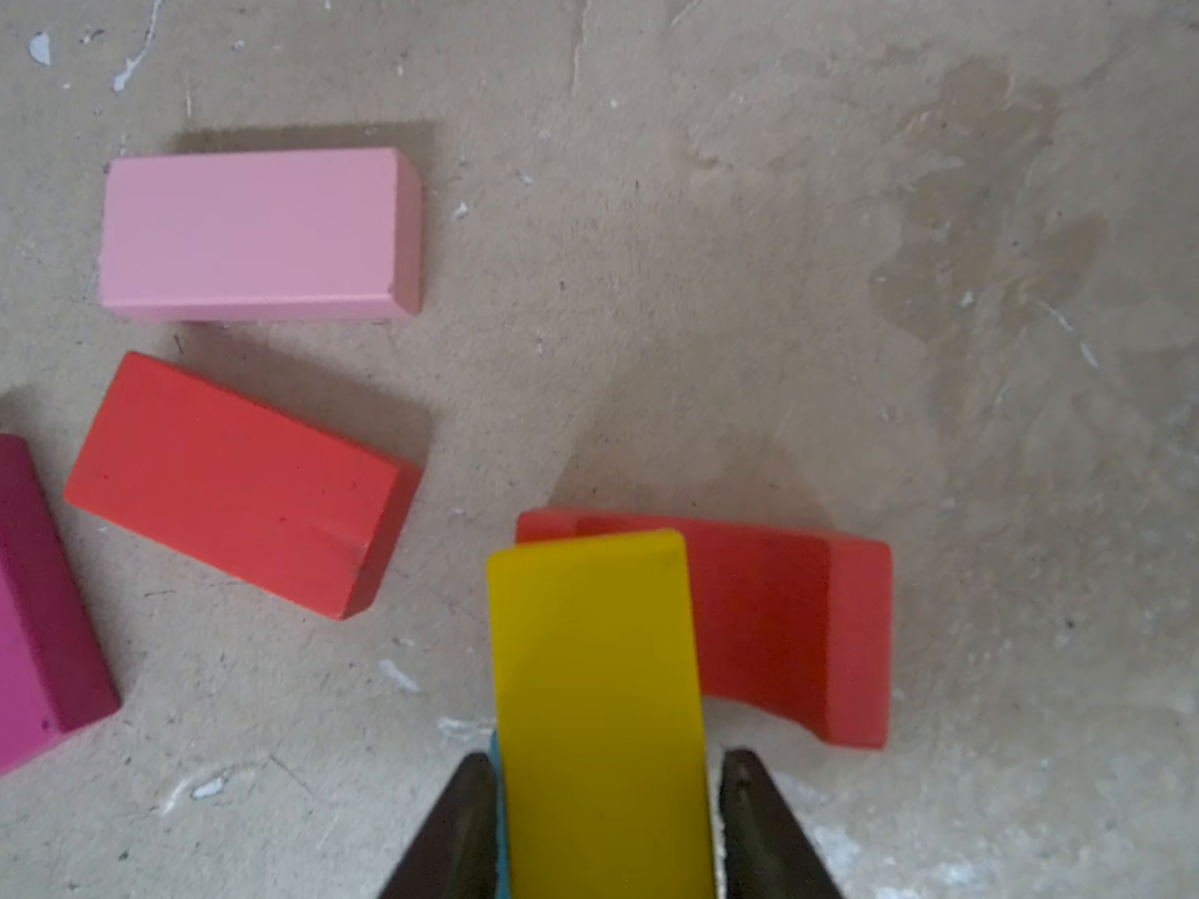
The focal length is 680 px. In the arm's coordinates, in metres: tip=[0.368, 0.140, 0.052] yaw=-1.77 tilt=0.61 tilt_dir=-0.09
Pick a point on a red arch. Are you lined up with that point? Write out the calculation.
Red arch: pixel (790, 634)
Spot straight below the gripper: (596, 796)
Gap right in the image: about 0.031 m
Gap up in the image: about 0.018 m
Image right, in the arm's axes = (cos(yaw), sin(yaw)) = (cos(-1.77), sin(-1.77)) = (-0.198, -0.980)
Image up, in the arm's axes = (-sin(yaw), cos(yaw)) = (0.980, -0.198)
Move = gap right * image right + gap up * image up = 0.031 * (-0.198, -0.980) + 0.018 * (0.980, -0.198) = (0.012, -0.034) m
Goal = tip + move = (0.368, 0.140) + (0.012, -0.034) = (0.380, 0.106) m
Length of the move = sqrt(0.012^2 + (-0.034)^2) = 0.036 m
Lined up (within 0.02 m)? 0.036 >= 0.02, so no
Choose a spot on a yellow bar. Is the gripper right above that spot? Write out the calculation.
Yellow bar: pixel (597, 644)
Spot straight below the gripper: (596, 796)
Gap right in the image: about 0.001 m
Gap up in the image: about 0.021 m
Image right, in the arm's axes = (cos(yaw), sin(yaw)) = (cos(-1.77), sin(-1.77)) = (-0.198, -0.980)
Image up, in the arm's axes = (-sin(yaw), cos(yaw)) = (0.980, -0.198)
Move = gap right * image right + gap up * image up = 0.001 * (-0.198, -0.980) + 0.021 * (0.980, -0.198) = (0.020, -0.005) m
Goal = tip + move = (0.368, 0.140) + (0.020, -0.005) = (0.388, 0.135) m
Length of the move = sqrt(0.020^2 + (-0.005)^2) = 0.021 m
Lined up (within 0.02 m)? 0.021 >= 0.02, so no
